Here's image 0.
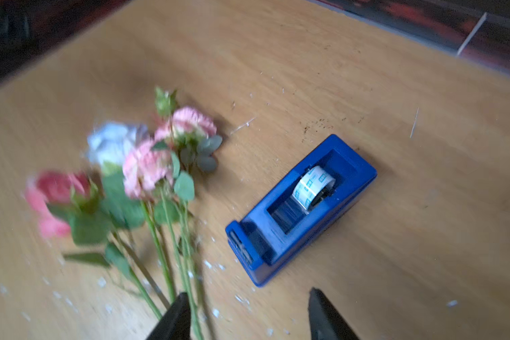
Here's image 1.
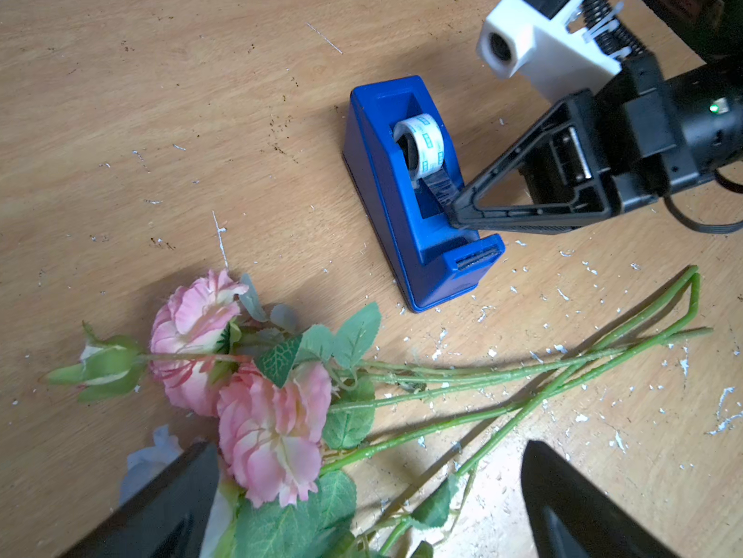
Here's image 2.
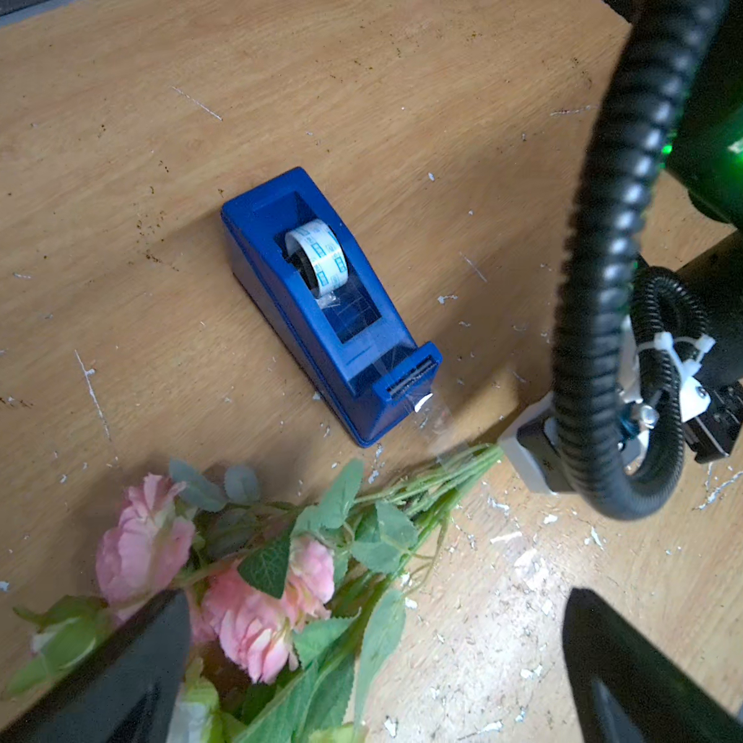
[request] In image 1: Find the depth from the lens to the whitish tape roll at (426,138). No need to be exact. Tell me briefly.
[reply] Close to 21 cm.
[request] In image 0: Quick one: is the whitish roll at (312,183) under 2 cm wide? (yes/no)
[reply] no
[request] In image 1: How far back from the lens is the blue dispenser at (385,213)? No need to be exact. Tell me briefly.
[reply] Roughly 23 cm from the viewpoint.
